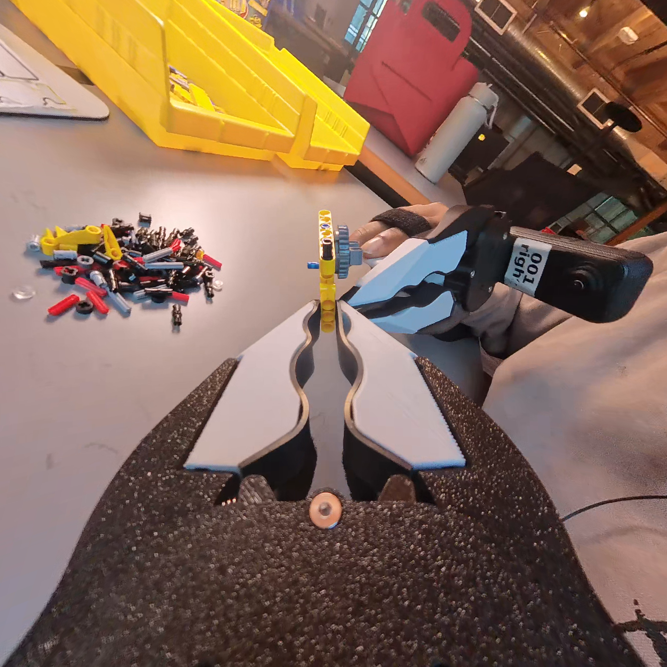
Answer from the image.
Input: checking depth order, the spot at (x=630, y=175) or the spot at (x=77, y=391) nearer the camera?
Output: spot at (x=77, y=391)
Input: How far apart are the spot at (x=77, y=391) and the spot at (x=15, y=236) in real space, point to point, in cm?
Output: 11.1
Input: Can you see whether the spot at (x=15, y=236) or the spot at (x=600, y=80) is farther from the camera?
Output: spot at (x=600, y=80)
Input: Okay, how far behind the spot at (x=548, y=337) does the spot at (x=239, y=50) sit, in cm?
Output: 13.0
